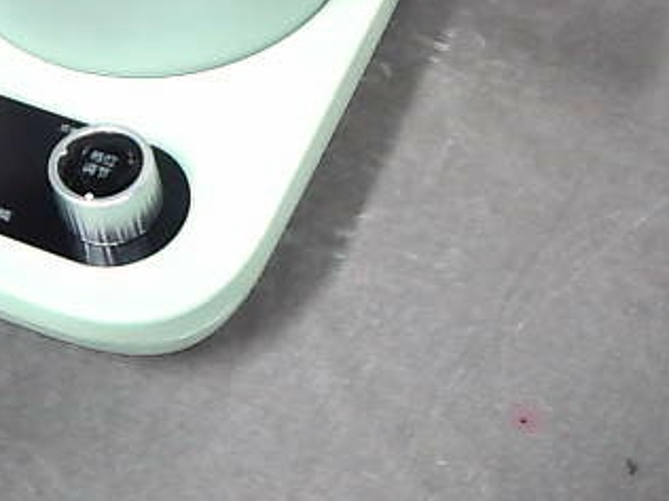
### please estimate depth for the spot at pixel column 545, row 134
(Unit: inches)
Around 15.8 in.

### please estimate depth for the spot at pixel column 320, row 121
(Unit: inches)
Around 13.0 in.

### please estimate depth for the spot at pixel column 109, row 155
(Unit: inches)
Around 11.6 in.

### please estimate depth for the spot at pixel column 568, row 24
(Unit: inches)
Around 17.2 in.

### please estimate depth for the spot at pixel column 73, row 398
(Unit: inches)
Around 12.9 in.

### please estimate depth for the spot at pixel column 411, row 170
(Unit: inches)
Around 15.3 in.

